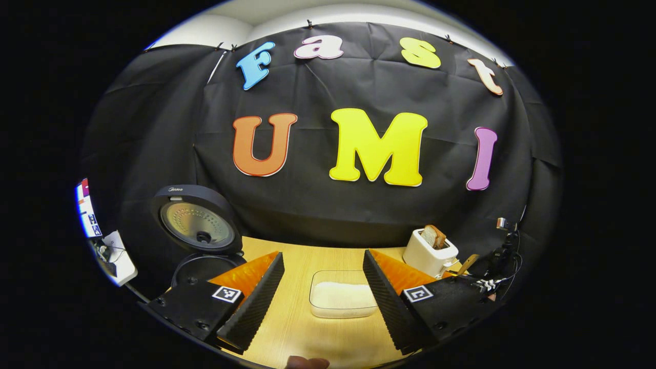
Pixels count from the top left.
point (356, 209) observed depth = 565 mm
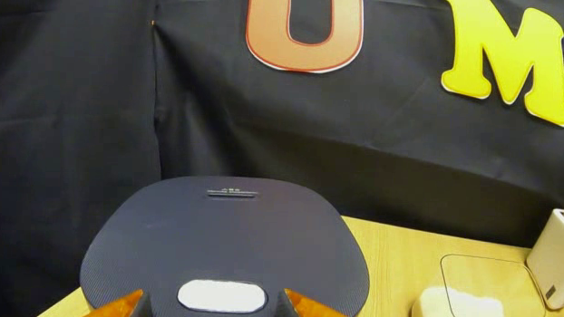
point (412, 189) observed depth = 561 mm
